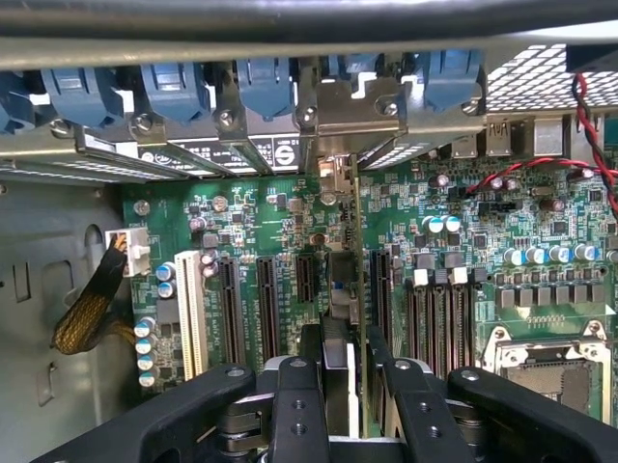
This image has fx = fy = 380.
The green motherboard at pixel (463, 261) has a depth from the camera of 21.0 cm.
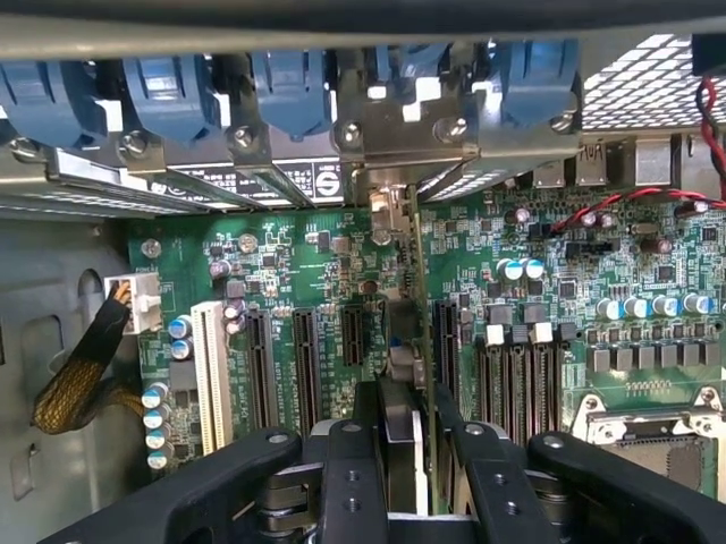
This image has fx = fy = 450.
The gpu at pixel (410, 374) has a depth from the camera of 14.5 cm.
